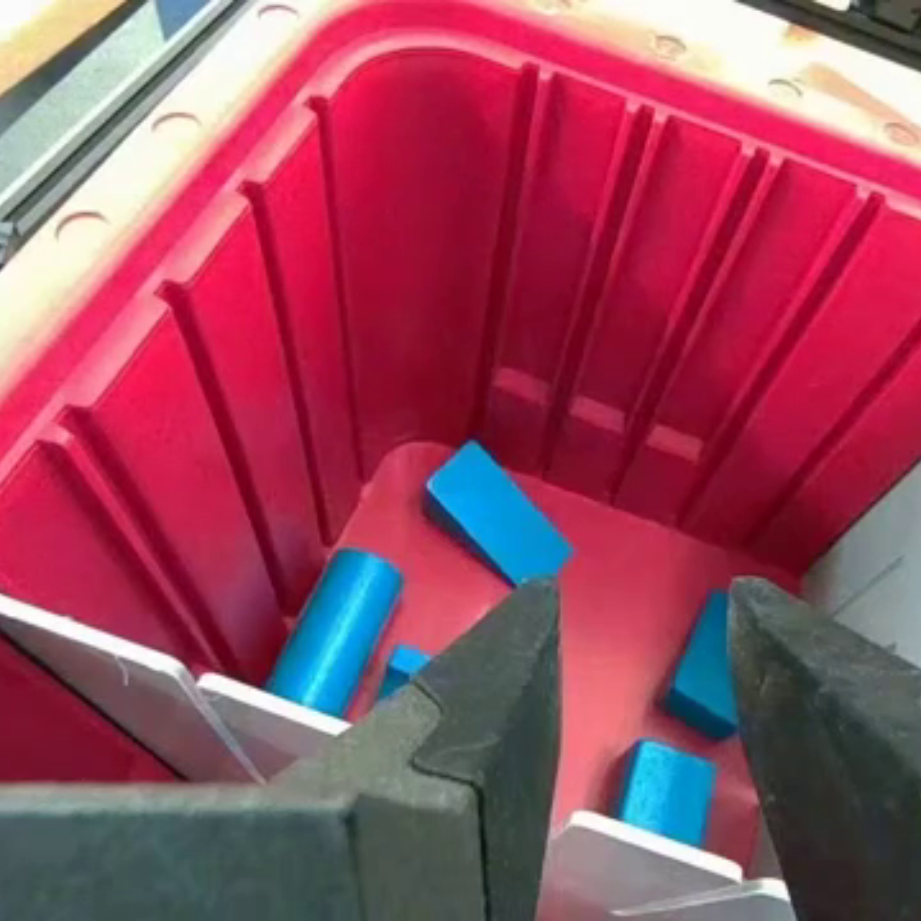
### The blue blocks — depth?
It's about 351 millimetres away.

### How far should the jaws open to grab one of the blue blocks?
Roughly 34 millimetres.

### Please tell me how long one of the blue blocks is.
Roughly 67 millimetres at its longest.

